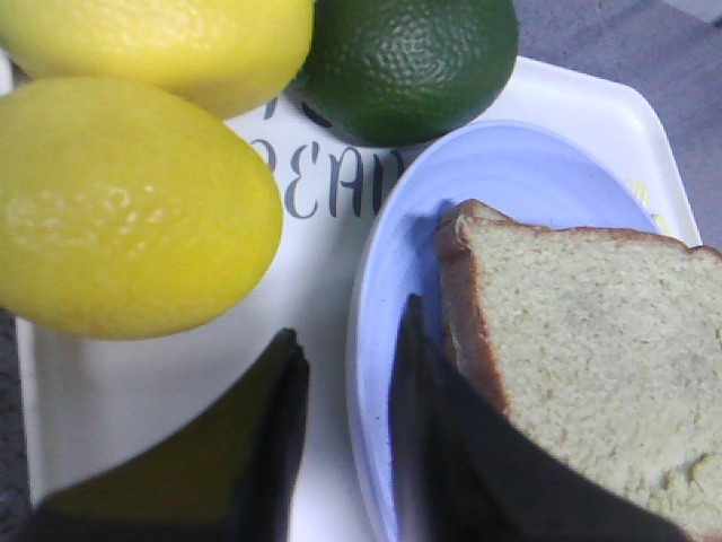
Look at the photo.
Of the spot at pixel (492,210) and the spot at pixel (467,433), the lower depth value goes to the spot at pixel (467,433).
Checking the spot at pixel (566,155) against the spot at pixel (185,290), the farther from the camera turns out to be the spot at pixel (566,155).
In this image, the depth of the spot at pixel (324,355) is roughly 7.5 in.
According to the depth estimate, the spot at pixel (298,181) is 8.1 in from the camera.
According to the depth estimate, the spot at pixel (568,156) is 10.6 in from the camera.
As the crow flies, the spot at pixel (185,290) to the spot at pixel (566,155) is 8.1 in.
